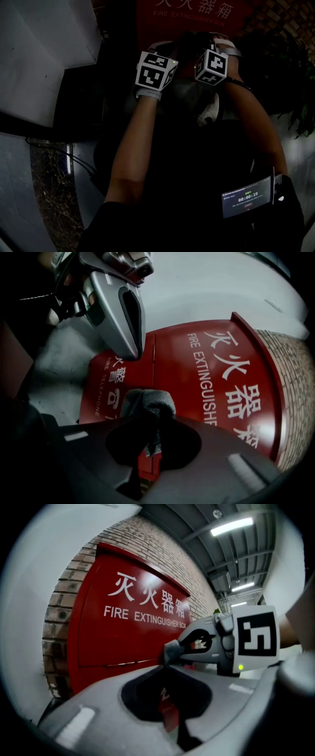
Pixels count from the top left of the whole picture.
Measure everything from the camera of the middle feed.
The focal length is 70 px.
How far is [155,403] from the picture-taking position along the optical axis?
0.306 feet

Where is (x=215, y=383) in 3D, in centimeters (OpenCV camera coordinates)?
(8.6, 1.1, 9.2)

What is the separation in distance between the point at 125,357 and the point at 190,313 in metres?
0.410

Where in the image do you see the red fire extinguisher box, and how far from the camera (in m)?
[221, 375], 0.091 m

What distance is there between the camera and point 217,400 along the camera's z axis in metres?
0.083

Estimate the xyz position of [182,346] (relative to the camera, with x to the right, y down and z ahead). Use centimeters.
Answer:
(5.1, -5.7, 13.5)

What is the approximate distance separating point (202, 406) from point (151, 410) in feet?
0.229

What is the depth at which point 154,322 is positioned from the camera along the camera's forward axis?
1.157 ft

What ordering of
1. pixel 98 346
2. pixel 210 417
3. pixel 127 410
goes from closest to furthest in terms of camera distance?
pixel 210 417 < pixel 127 410 < pixel 98 346

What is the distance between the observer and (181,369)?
0.120 metres

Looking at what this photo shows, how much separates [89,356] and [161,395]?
414 mm

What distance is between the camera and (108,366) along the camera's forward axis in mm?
204

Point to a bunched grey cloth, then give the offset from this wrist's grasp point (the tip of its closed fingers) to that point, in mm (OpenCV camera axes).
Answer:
(148, 400), offset (-5, -19, -7)

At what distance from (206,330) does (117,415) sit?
25.9 centimetres

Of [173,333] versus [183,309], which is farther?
[183,309]

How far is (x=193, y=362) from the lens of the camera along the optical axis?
0.115m

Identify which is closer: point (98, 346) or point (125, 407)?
point (125, 407)

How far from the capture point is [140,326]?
0.088 meters

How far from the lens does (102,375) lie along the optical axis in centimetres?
20.1
